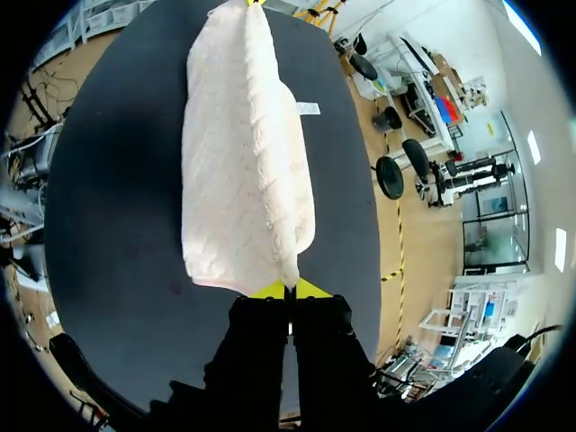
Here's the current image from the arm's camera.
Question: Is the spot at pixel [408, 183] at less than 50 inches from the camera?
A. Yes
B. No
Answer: B

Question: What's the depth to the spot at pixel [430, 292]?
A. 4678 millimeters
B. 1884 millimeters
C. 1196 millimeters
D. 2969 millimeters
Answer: B

